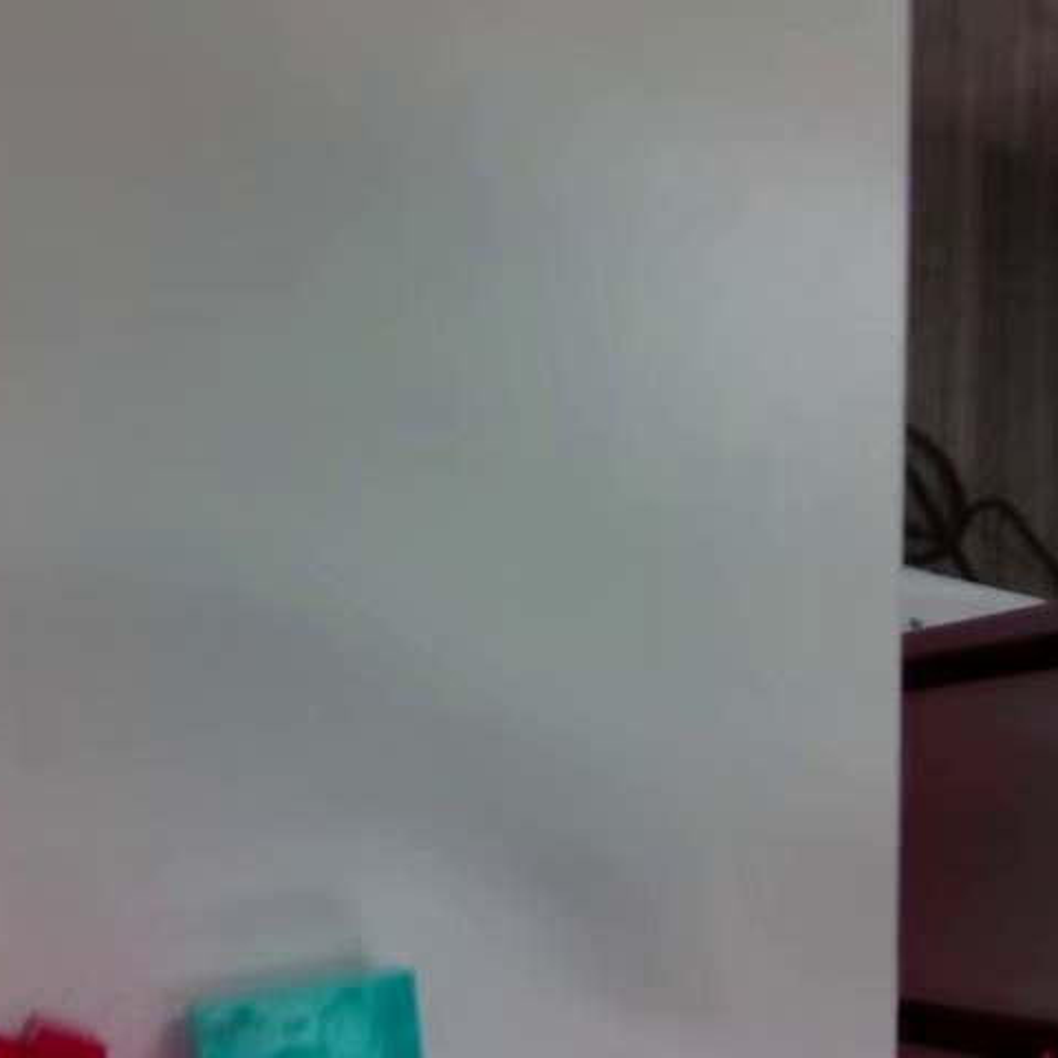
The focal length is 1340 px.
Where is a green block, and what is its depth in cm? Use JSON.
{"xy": [349, 1015], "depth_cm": 19.4}
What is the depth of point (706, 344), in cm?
24.2
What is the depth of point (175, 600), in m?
0.204
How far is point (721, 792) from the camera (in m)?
0.226
